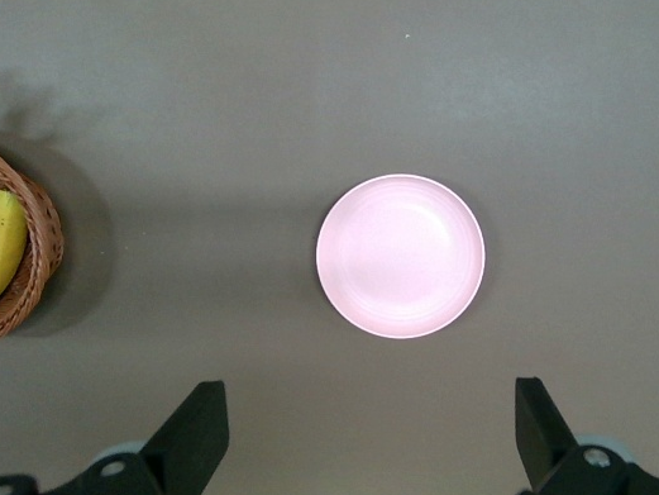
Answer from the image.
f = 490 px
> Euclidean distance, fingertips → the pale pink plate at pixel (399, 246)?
Roughly 0.425 m.
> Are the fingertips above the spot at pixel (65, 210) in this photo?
No.
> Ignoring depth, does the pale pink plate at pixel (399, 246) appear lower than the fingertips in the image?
No.
